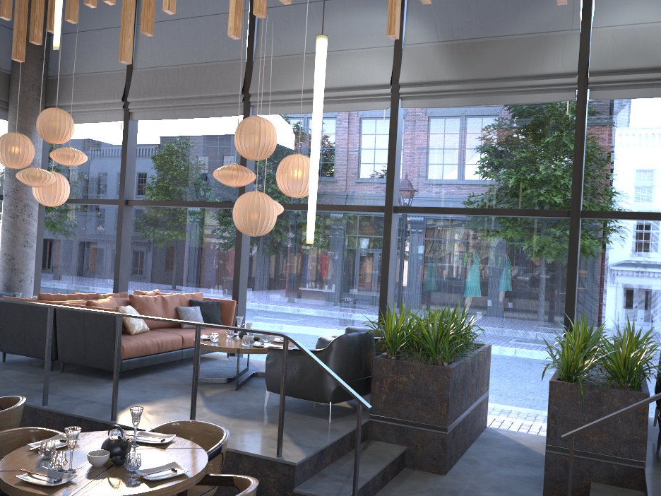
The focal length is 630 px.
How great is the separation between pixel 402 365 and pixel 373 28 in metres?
4.28

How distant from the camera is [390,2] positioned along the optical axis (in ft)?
14.9

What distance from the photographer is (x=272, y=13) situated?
26.9ft

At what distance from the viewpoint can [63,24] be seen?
9799 millimetres

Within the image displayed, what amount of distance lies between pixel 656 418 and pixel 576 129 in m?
2.96

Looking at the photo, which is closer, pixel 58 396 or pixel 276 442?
pixel 276 442

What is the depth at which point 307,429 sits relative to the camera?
5.06m

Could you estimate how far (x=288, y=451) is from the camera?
4.48 meters

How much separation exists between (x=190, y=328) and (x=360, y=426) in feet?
13.3

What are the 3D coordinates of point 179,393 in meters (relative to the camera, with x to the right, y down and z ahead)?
(-1.46, 1.40, 6.03)

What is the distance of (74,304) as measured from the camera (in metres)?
6.51

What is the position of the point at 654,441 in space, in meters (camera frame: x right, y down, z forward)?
(2.75, 1.64, 5.32)

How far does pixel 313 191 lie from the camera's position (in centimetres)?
306

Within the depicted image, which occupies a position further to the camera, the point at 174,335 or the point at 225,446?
the point at 174,335

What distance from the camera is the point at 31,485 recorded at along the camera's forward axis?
3.04 m

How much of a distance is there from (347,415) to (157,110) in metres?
5.49

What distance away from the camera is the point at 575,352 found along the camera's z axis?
16.0 ft

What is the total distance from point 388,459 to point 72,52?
26.3 feet

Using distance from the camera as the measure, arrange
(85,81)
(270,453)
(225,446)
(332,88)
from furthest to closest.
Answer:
(85,81)
(332,88)
(270,453)
(225,446)

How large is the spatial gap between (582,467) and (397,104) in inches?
175

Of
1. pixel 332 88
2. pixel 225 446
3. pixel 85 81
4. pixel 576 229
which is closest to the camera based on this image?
pixel 225 446

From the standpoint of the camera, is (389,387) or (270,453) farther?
(389,387)

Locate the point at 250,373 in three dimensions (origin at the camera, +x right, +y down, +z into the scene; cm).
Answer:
(-92, 144, 719)
